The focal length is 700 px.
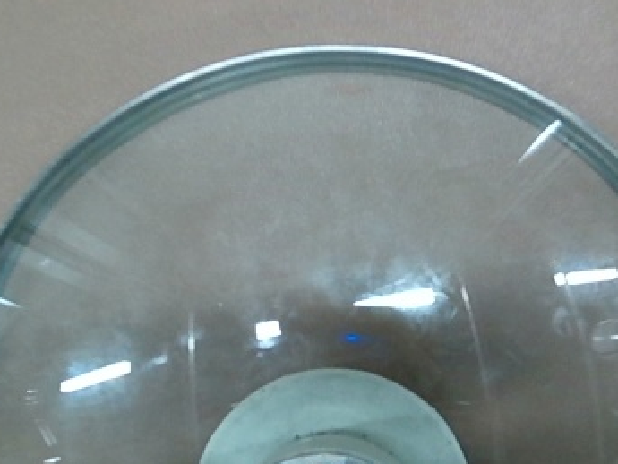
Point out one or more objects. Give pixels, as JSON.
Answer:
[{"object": "clear glass lid", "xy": [341, 248]}]

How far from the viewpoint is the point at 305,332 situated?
8.04 inches

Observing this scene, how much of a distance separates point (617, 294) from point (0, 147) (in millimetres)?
186

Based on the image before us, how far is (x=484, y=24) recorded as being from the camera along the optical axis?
0.649 feet

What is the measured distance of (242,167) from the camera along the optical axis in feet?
0.674

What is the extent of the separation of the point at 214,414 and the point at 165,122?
8.7 centimetres

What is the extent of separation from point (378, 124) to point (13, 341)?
0.125m

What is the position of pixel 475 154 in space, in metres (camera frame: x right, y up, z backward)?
(0.049, 0.022, -0.198)

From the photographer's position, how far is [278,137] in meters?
0.204

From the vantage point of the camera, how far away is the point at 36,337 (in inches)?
8.37

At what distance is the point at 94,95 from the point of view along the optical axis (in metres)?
0.210

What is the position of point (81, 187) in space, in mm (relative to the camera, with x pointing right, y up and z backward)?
(-66, 13, -210)

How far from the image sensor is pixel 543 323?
0.646ft

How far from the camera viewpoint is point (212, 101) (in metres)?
0.206

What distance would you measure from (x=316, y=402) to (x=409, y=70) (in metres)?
0.097
